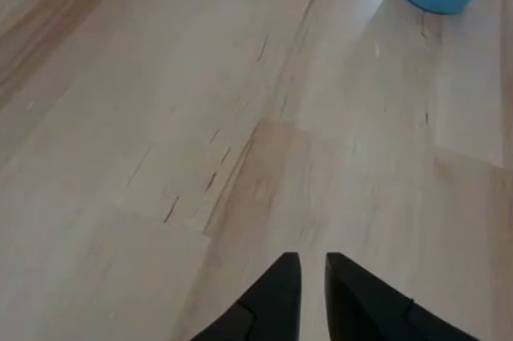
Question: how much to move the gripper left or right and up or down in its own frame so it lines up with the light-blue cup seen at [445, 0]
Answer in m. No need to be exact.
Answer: right 0.10 m, up 0.10 m

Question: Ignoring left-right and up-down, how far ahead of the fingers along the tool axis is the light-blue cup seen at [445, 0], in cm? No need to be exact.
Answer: approximately 21 cm

